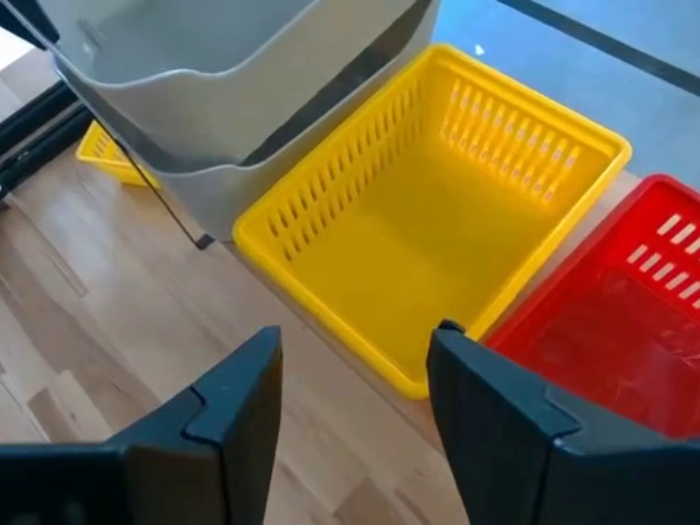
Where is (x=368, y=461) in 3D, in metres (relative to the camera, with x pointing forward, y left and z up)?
(0.370, -0.013, -0.155)

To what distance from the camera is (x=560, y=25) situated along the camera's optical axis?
1707mm

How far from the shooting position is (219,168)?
0.725 ft

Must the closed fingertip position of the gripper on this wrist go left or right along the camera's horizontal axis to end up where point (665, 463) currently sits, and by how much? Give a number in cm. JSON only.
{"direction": "right", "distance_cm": 2.8}

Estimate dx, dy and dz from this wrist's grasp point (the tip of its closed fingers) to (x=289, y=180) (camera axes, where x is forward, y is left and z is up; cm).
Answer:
(11.9, 3.2, 5.9)

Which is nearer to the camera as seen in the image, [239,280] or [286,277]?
[286,277]

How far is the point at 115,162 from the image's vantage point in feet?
1.480

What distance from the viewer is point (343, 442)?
1.236 feet

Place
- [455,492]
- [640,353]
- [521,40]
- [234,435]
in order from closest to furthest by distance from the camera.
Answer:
[234,435] < [640,353] < [455,492] < [521,40]

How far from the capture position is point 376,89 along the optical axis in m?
0.272

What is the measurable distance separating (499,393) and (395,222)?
0.215 m

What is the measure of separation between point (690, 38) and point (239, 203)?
1.951m

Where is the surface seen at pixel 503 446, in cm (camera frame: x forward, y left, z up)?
(7.4, -2.3, -2.8)

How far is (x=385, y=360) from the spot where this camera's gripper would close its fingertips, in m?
0.081

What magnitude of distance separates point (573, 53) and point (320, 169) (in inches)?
68.10

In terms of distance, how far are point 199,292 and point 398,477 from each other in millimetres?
239

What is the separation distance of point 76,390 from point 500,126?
40.0 centimetres

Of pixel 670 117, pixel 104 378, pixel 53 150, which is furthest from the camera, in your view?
pixel 670 117

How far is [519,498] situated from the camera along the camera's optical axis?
0.070 meters

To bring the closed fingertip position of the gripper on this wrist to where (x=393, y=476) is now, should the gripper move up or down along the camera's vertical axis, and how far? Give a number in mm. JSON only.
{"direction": "down", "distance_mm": 145}

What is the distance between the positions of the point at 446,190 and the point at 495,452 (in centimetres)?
23.0

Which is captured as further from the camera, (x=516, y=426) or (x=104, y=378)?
(x=104, y=378)

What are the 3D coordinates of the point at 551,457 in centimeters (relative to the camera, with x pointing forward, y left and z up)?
(6.3, -2.6, -2.5)

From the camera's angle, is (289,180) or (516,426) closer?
(516,426)

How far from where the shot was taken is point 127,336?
0.423 m

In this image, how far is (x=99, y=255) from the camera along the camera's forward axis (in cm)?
46.2

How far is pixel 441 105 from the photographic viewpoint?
28.0 centimetres
